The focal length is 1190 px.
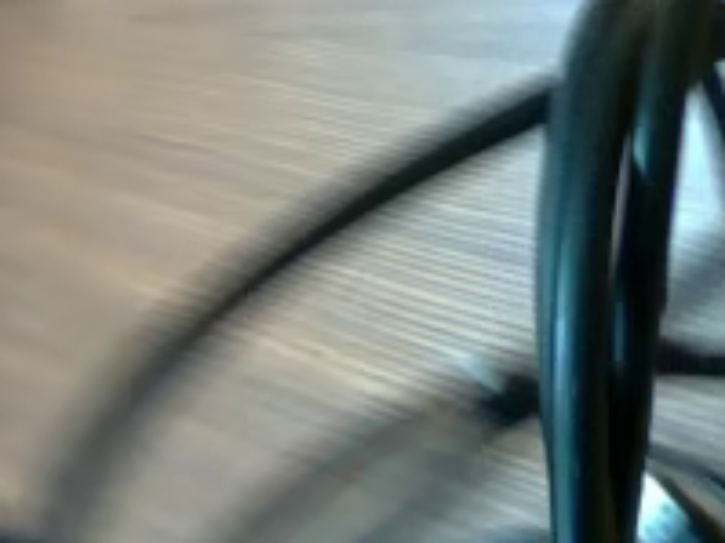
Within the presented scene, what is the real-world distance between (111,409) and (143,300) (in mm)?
39

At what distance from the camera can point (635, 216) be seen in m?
0.079

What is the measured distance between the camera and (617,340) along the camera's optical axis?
3.02 inches

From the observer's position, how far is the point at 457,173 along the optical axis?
0.313 m

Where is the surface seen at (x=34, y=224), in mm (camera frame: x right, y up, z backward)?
(-123, 19, -485)

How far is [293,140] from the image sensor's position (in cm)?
37.0

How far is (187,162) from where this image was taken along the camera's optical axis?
412mm

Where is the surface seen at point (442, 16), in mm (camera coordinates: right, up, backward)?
(23, 71, -326)

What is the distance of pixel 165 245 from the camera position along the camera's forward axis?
415mm

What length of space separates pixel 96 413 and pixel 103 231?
2.53 inches

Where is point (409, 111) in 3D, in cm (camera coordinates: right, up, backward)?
(1.4, 4.5, -33.1)

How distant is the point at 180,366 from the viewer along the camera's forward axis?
1.309 ft

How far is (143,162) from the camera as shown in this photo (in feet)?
1.417

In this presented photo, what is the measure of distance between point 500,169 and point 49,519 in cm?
23.3

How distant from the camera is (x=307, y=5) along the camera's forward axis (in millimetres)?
372
